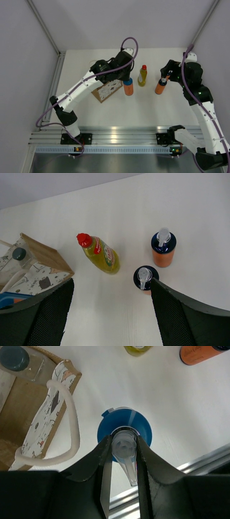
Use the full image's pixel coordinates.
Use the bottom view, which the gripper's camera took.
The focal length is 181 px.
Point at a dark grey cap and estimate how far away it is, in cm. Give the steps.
Location: (13, 356)
Endpoints: (7, 368), (20, 346)
Size in the image = sqrt((20 - 7)^2 + (368 - 346)^2) = 26 px
Real size: about 3.5 cm
Distance = focal length * real size / size in the image = 181 * 3.5 / 26 = 24.4 cm
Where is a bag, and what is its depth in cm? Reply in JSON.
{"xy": [41, 421], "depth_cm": 31.1}
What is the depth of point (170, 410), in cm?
45.7
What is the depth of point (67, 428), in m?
0.43
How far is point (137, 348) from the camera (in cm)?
37.7
